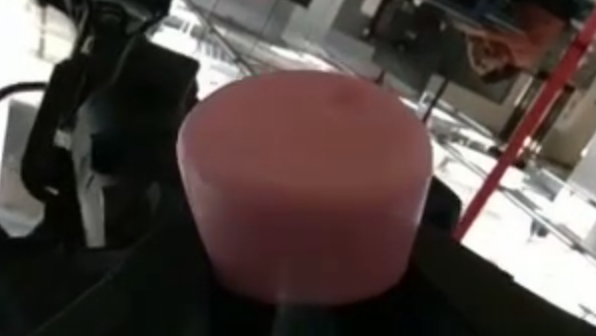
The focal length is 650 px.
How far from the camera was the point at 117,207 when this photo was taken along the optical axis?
0.734 ft

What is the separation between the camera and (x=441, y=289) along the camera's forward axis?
7.7 centimetres

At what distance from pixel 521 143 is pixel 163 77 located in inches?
14.30

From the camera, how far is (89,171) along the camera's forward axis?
0.823 feet

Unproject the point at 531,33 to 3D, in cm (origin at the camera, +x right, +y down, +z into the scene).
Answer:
(139.1, -82.0, 399.8)

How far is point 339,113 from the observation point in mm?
84

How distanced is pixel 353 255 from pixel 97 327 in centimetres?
3.0

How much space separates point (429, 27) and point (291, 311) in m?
4.235

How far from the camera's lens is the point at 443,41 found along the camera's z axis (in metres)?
4.112

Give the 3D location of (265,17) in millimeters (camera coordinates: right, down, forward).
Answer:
(-318, -1409, 5953)

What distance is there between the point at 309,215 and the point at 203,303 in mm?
17

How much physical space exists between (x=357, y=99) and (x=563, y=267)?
6819 millimetres

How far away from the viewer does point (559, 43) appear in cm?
400.1

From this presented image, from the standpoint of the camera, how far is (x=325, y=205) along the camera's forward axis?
7.3 cm

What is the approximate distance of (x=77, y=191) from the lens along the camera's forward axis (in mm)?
295

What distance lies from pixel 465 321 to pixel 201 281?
30 millimetres

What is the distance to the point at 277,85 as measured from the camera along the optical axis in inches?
3.47

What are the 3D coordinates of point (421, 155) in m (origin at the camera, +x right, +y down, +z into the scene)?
(0.014, -0.002, 0.079)
